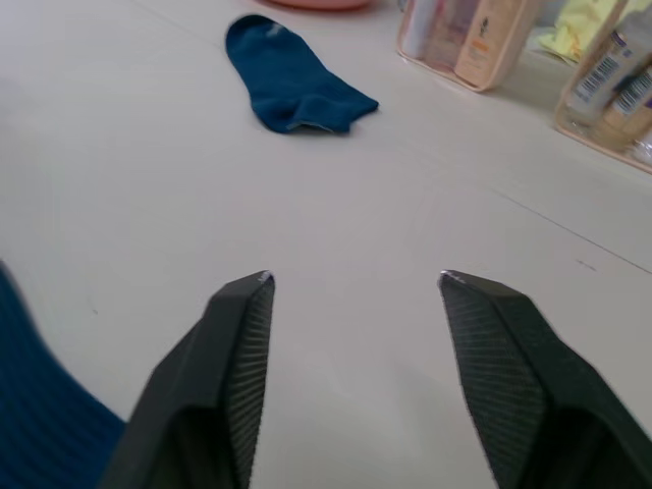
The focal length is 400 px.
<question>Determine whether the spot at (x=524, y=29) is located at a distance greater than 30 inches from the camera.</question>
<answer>No</answer>
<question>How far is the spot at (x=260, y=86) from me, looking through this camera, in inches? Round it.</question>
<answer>12 inches</answer>
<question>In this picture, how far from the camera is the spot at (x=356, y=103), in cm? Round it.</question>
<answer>31 centimetres</answer>
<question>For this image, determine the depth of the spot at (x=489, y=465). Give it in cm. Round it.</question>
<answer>7 centimetres</answer>
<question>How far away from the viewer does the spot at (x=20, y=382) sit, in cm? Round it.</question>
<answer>14 centimetres</answer>
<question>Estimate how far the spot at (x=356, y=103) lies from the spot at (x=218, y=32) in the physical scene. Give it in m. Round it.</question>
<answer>0.18 metres</answer>
